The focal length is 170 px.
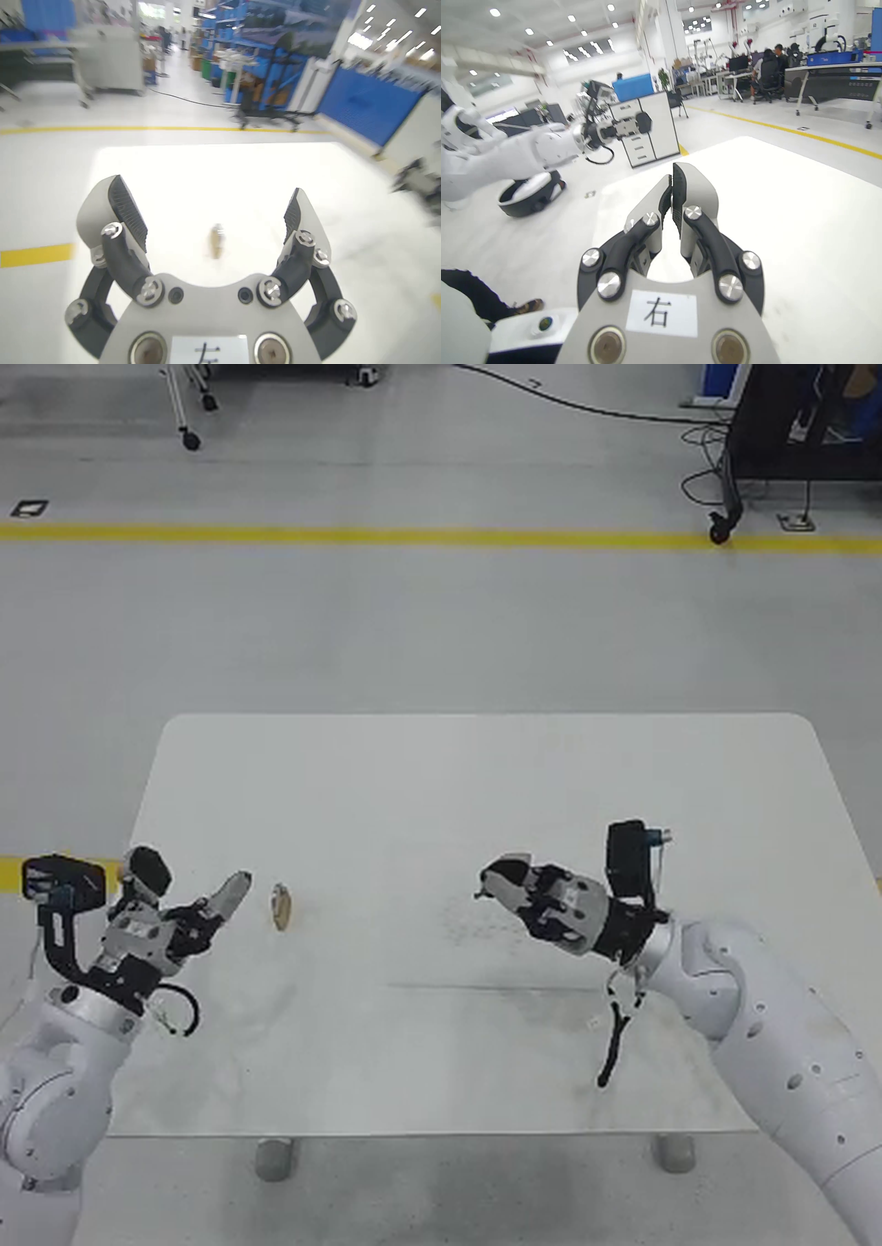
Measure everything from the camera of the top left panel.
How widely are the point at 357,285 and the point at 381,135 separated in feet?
11.743

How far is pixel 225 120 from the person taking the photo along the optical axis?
8.733ft

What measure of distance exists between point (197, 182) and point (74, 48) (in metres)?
2.880

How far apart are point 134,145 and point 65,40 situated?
196.4 centimetres

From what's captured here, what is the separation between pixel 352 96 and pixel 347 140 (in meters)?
0.813

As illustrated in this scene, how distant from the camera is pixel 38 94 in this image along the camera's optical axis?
2299mm

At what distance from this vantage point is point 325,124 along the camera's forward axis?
11.188ft

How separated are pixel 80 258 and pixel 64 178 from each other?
4.664 ft

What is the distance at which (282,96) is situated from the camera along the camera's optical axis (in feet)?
10.110

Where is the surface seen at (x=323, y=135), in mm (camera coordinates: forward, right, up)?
(3004, 2046, 885)

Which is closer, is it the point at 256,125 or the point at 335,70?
the point at 256,125

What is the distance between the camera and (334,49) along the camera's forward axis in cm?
270.7

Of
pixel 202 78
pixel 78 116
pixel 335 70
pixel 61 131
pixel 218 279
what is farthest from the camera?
pixel 202 78

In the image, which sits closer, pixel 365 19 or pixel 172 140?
pixel 172 140

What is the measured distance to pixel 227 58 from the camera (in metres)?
2.491

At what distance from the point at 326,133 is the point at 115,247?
12.761ft

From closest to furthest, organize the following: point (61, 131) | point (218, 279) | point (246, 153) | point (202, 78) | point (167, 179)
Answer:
point (218, 279) < point (167, 179) < point (246, 153) < point (61, 131) < point (202, 78)

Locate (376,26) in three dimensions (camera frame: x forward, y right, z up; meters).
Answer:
(2.523, 2.976, 2.854)

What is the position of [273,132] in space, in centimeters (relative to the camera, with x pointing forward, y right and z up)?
(265.5, 96.2, 82.0)

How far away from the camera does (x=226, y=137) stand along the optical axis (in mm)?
2254

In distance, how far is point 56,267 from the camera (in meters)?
0.801

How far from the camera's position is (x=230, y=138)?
2.260 m

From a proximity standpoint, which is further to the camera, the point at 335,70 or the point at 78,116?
the point at 335,70
